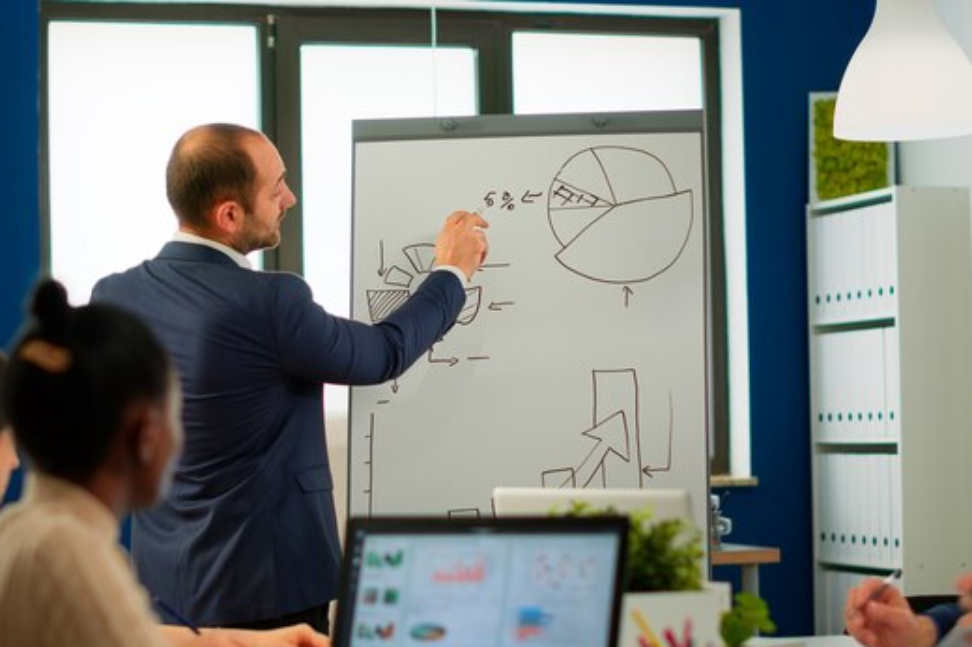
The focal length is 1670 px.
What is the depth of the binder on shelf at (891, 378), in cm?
541.0
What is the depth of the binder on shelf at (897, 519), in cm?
537.1
